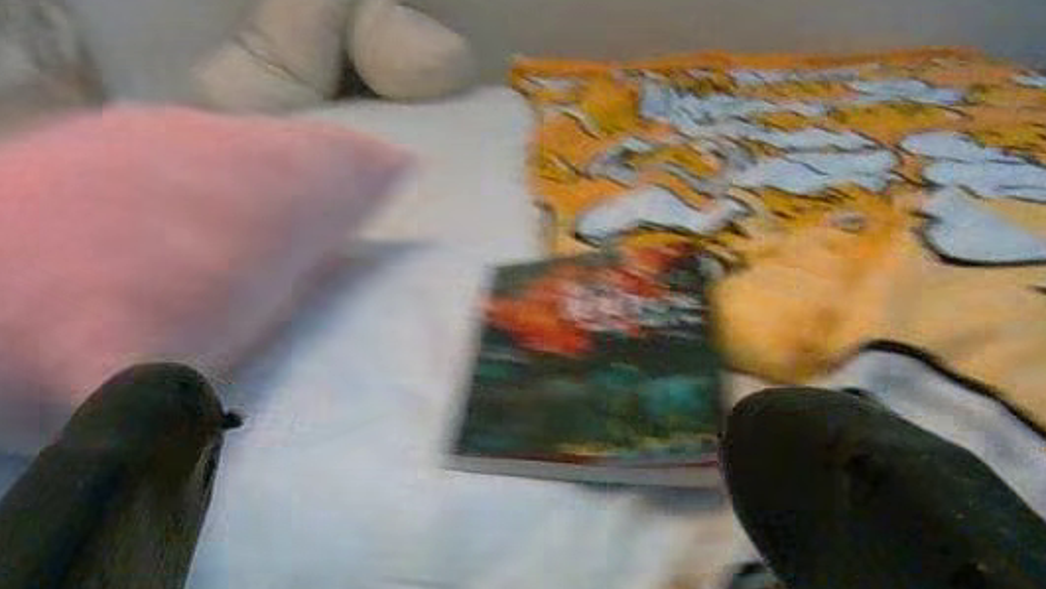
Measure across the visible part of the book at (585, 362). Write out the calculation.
True size ~ 13.4 cm
Opposite edges: (473, 359), (719, 367)
Size in pixels = sqrt((719 - 473)**2 + (367 - 359)**2) = 246 px
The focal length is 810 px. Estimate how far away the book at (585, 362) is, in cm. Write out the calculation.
Depth = focal length * true size / size in pixels = 810 * 13.4 / 246 = 44.1 cm
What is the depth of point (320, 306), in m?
0.567
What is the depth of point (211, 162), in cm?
46.5
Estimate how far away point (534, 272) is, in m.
0.541
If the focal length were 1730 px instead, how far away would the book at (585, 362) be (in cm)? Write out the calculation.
Depth = focal length * true size / size in pixels = 1730 * 13.4 / 246 = 94.2 cm
